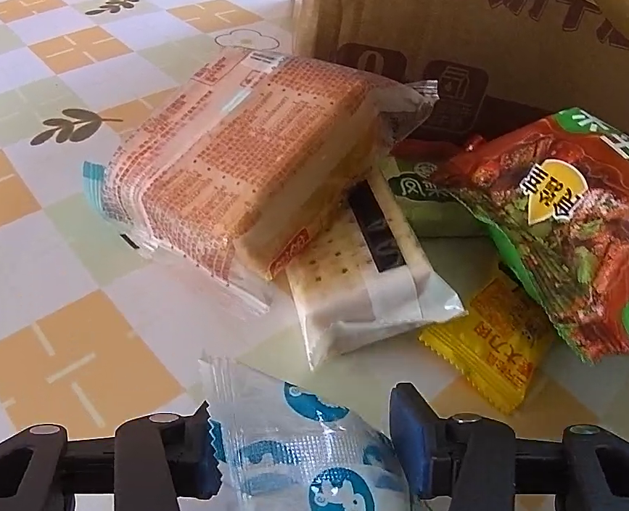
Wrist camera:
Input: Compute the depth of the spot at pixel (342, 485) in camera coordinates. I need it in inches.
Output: 4.4
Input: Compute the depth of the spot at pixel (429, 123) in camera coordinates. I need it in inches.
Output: 11.0
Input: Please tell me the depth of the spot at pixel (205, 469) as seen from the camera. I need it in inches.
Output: 3.8
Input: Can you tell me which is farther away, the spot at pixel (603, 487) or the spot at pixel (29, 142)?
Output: spot at pixel (29, 142)
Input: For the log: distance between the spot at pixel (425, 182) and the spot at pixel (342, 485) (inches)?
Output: 6.2
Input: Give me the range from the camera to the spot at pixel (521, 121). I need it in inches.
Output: 10.9
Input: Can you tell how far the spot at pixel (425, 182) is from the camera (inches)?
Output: 9.4
